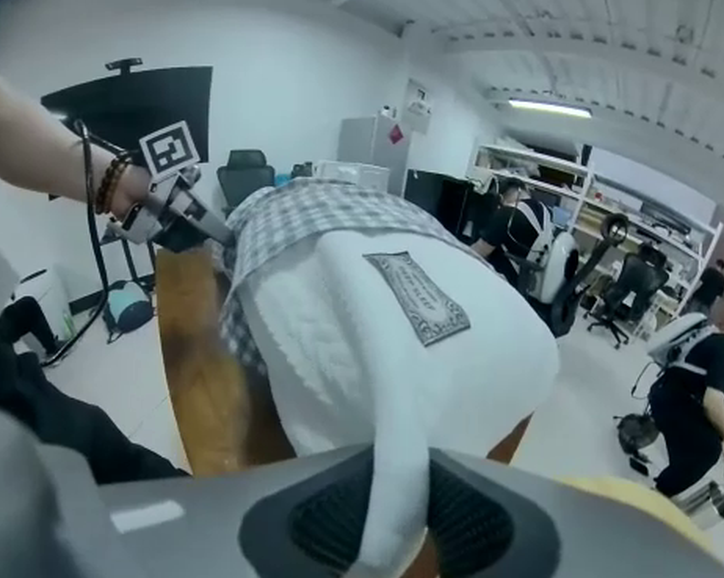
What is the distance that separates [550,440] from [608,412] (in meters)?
0.63

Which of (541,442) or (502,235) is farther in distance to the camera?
(502,235)

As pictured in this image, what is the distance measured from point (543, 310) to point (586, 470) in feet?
2.90

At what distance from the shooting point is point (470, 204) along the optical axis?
1855 millimetres

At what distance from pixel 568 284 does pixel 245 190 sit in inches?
92.53

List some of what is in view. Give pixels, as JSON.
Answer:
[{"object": "white pillow", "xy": [380, 340]}]

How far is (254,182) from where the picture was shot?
1.96 metres

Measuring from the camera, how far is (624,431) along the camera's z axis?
698 mm

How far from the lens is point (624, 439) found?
2.187ft

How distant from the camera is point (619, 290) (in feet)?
4.86

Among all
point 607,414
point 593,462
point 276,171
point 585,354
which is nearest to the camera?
point 593,462

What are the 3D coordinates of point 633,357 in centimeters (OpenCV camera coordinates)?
(262.4, 56.4, 135.9)

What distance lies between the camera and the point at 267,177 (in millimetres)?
2007

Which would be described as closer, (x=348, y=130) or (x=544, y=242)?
(x=544, y=242)

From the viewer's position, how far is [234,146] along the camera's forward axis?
73.60 inches

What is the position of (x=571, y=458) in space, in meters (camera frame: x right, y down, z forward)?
(0.977, 0.789, 0.688)

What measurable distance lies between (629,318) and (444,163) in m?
2.95

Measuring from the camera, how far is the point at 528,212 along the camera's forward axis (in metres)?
1.09
